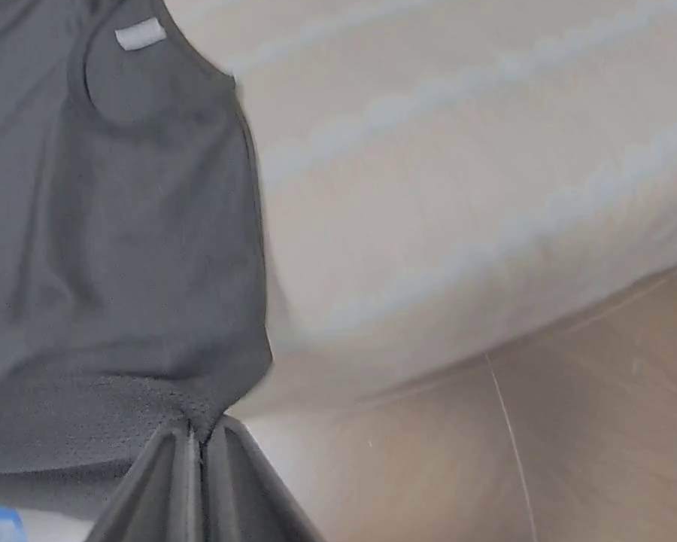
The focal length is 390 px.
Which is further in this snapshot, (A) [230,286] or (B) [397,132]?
(B) [397,132]

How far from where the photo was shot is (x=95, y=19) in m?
0.221

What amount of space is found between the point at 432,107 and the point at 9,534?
47.2cm

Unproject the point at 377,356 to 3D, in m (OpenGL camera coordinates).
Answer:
(0.022, -0.044, -0.212)

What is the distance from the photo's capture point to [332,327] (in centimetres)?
17.8

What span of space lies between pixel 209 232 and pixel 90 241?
63 mm

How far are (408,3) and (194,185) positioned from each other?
7.01 inches

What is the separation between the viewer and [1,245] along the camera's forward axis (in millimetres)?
158

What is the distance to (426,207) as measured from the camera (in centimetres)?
17.9

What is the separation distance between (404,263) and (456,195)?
3.9 centimetres

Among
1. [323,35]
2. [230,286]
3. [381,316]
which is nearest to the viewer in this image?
[230,286]

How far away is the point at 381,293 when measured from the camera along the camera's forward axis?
0.177 meters

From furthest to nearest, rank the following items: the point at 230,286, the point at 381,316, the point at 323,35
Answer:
the point at 323,35 → the point at 381,316 → the point at 230,286

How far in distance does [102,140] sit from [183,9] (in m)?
0.124

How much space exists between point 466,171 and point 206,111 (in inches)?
5.28

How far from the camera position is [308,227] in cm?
17.3

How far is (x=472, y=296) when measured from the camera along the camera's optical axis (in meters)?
0.194

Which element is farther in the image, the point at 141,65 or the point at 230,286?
the point at 141,65

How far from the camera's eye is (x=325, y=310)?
6.85 inches

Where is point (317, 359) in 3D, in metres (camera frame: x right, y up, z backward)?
(-0.009, -0.043, -0.193)

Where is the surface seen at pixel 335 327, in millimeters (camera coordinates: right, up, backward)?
(-1, -25, -178)

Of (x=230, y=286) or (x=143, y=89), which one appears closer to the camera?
(x=230, y=286)

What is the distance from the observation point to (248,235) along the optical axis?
0.166 meters
